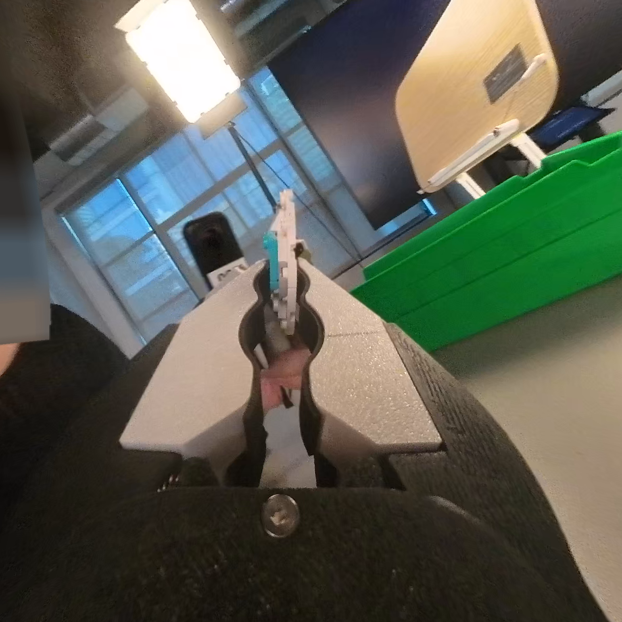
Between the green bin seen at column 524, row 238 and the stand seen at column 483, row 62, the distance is 36.1 cm.
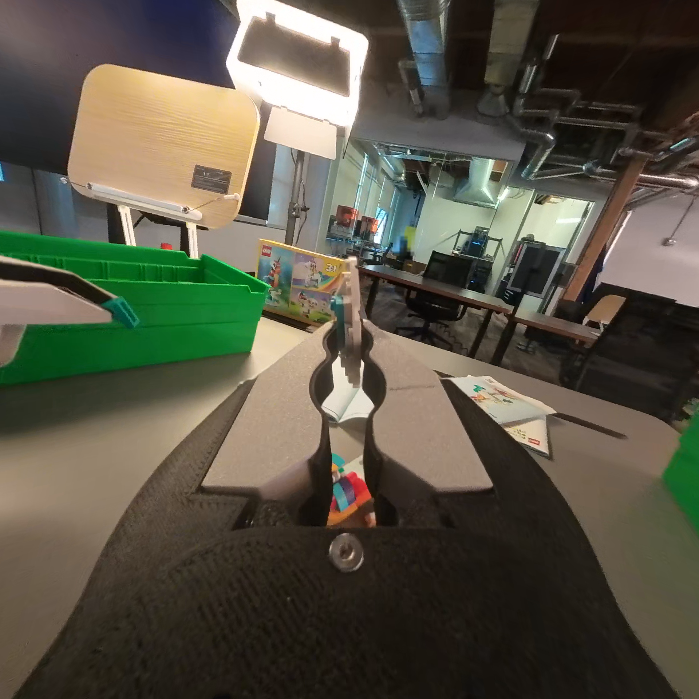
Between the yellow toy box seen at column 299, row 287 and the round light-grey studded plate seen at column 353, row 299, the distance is 50.4 cm.
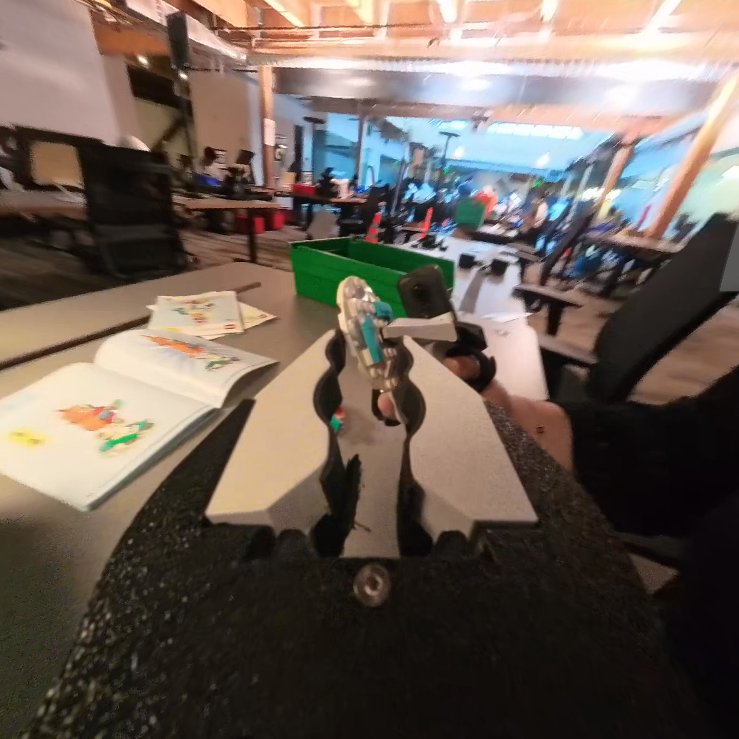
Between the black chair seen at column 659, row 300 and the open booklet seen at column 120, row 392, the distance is 112.6 cm.
